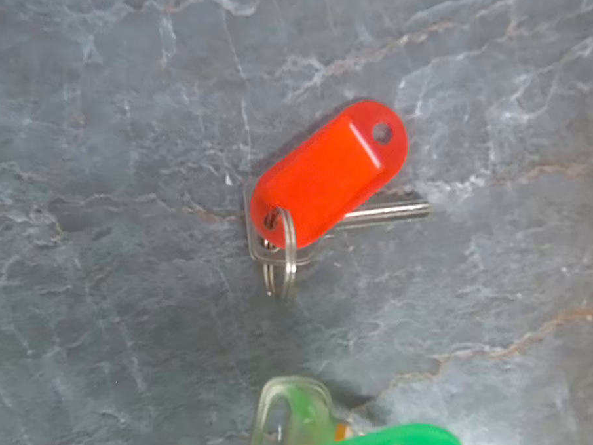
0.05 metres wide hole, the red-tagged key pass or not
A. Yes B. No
A
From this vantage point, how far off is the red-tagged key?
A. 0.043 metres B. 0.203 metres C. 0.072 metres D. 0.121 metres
D
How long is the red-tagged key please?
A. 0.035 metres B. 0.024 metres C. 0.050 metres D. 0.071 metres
C
